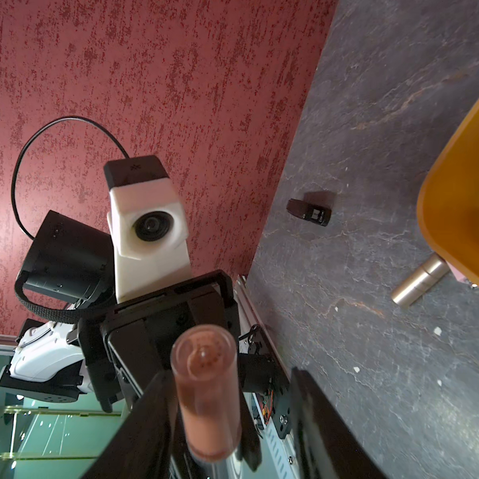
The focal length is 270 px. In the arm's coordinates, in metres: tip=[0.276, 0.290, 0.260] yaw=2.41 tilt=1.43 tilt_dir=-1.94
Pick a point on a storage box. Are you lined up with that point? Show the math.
Storage box: at (466, 216)
Spot straight below the gripper: (231, 387)
Error right in the picture ≈ 0.015 m
Error up in the picture ≈ 0.151 m
Picture right, in the arm's axes = (cos(yaw), sin(yaw)) = (cos(2.41), sin(2.41)) = (-0.744, 0.668)
Picture up, in the arm's axes = (-sin(yaw), cos(yaw)) = (-0.668, -0.744)
Move = error right × picture right + error up × picture up = 0.015 × (-0.744, 0.668) + 0.151 × (-0.668, -0.744) = (-0.112, -0.102) m
Goal = tip + move = (0.276, 0.290) + (-0.112, -0.102) = (0.164, 0.188) m
Distance to move = √((-0.112)² + (-0.102)²) = 0.151 m
Lined up (within 0.02 m)? 0.151 ≥ 0.02, so no
